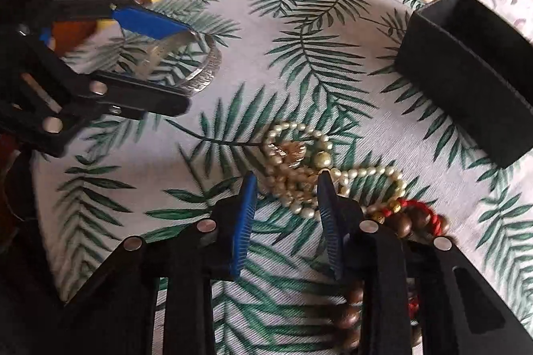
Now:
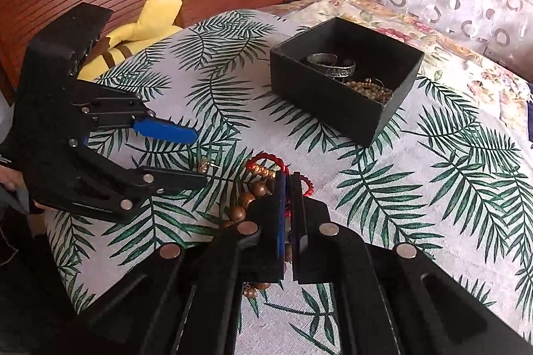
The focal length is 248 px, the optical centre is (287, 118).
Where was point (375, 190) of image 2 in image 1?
[507, 225]
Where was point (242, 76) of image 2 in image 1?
[345, 36]
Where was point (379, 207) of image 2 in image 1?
[510, 248]
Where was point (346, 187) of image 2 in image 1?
[485, 222]
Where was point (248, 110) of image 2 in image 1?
[365, 91]
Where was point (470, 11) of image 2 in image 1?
[526, 11]
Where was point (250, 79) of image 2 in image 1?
[358, 43]
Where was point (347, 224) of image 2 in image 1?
[483, 268]
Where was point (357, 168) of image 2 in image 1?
[494, 195]
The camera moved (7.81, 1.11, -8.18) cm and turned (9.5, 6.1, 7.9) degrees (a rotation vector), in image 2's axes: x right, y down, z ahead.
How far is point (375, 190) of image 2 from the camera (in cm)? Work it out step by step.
Same point in image 1: (507, 225)
Lens distortion: too large to triangulate
Depth ≈ 19.3 cm
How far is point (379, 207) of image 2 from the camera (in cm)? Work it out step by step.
Same point in image 1: (510, 248)
Lens distortion: too large to triangulate
Depth ≈ 18.0 cm
